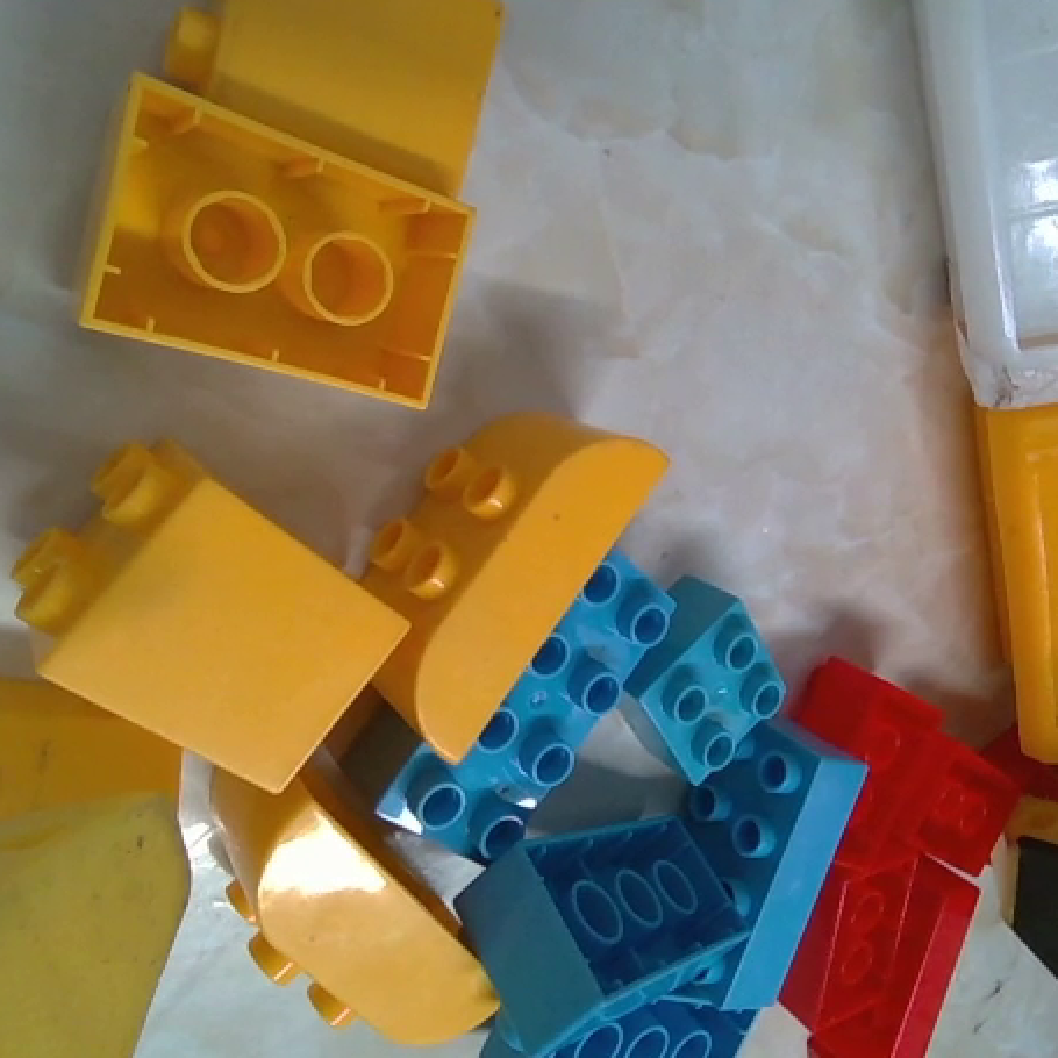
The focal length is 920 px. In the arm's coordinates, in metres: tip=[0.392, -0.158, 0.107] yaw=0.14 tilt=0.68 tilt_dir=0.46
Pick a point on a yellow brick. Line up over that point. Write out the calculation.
Yellow brick: pixel (22, 747)
Spot straight below the gripper: (401, 657)
Offset right in the picture ≈ -0.049 m
Offset up in the picture ≈ -0.007 m
Picture right, in the arm's axes = (cos(yaw), sin(yaw)) = (cos(0.14), sin(0.14)) = (0.990, 0.140)
Picture up, in the arm's axes = (-sin(yaw), cos(yaw)) = (-0.140, 0.990)
Move = offset right × picture right + offset up × picture up = -0.049 × (0.990, 0.140) + (-0.007) × (-0.140, 0.990) = (-0.048, -0.014) m
Target = tip + move = (0.392, -0.158) + (-0.048, -0.014) = (0.344, -0.172) m
Length of the move = √((-0.048)² + (-0.014)²) = 0.050 m
Lined up to begin with (within 0.02 m)? 0.050 ≥ 0.02, so no
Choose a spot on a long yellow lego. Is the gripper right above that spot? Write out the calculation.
Long yellow lego: pixel (180, 615)
Spot straight below the gripper: (401, 657)
Offset right in the picture ≈ -0.030 m
Offset up in the picture ≈ 0.013 m
Picture right, in the arm's axes = (cos(yaw), sin(yaw)) = (cos(0.14), sin(0.14)) = (0.990, 0.140)
Picture up, in the arm's axes = (-sin(yaw), cos(yaw)) = (-0.140, 0.990)
Move = offset right × picture right + offset up × picture up = -0.030 × (0.990, 0.140) + 0.013 × (-0.140, 0.990) = (-0.032, 0.009) m
Target = tip + move = (0.392, -0.158) + (-0.032, 0.009) = (0.360, -0.149) m
Length of the move = √((-0.032)² + 0.009²) = 0.033 m
Lined up (within 0.02 m)? 0.033 ≥ 0.02, so no
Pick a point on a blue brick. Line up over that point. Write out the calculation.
Blue brick: pixel (635, 933)
Spot straight below the gripper: (401, 657)
Offset right in the picture ≈ 0.042 m
Offset up in the picture ≈ -0.069 m
Picture right, in the arm's axes = (cos(yaw), sin(yaw)) = (cos(0.14), sin(0.14)) = (0.990, 0.140)
Picture up, in the arm's axes = (-sin(yaw), cos(yaw)) = (-0.140, 0.990)
Move = offset right × picture right + offset up × picture up = 0.042 × (0.990, 0.140) + (-0.069) × (-0.140, 0.990) = (0.051, -0.062) m
Target = tip + move = (0.392, -0.158) + (0.051, -0.062) = (0.443, -0.220) m
Length of the move = √(0.051² + (-0.062)²) = 0.080 m
Lined up to begin with (within 0.02 m)? 0.080 ≥ 0.02, so no
